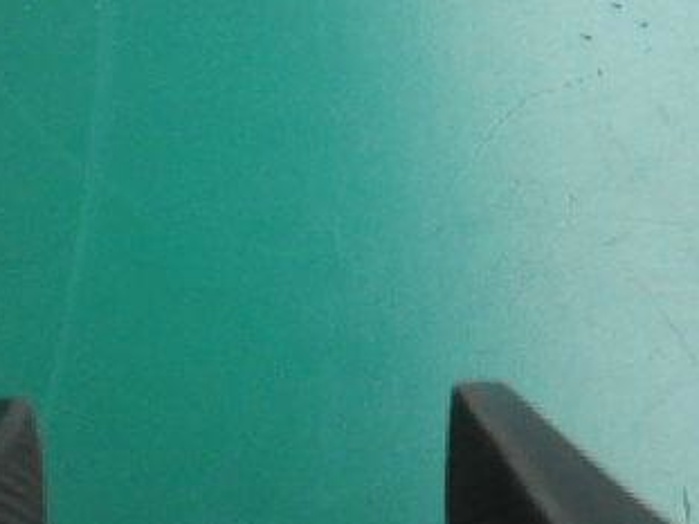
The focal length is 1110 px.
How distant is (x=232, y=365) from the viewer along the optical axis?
1.094ft

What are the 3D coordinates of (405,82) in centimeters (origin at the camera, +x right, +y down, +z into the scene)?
(1.8, -5.7, 35.0)

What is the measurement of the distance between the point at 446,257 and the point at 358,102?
0.193ft

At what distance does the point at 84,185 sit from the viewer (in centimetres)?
36.2

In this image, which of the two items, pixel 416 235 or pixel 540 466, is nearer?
pixel 540 466

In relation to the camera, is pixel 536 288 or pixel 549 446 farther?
pixel 536 288

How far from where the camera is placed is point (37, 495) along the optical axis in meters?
0.115

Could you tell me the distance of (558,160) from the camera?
0.333 metres

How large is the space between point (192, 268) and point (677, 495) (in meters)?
0.150

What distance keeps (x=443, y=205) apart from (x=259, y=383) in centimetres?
7.6

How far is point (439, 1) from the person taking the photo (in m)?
0.357

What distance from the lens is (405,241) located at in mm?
335

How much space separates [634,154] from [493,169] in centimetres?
3.9

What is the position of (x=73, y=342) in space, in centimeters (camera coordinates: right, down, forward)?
(-8.7, 2.6, 34.5)

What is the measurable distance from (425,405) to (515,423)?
8.36 inches

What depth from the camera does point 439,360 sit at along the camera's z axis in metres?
0.322

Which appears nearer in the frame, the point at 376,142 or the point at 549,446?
the point at 549,446

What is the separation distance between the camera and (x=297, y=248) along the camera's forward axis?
341mm

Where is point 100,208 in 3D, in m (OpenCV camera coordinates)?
(-0.082, -0.017, 0.358)

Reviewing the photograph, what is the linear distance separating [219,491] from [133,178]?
105mm

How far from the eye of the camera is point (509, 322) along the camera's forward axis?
321 millimetres
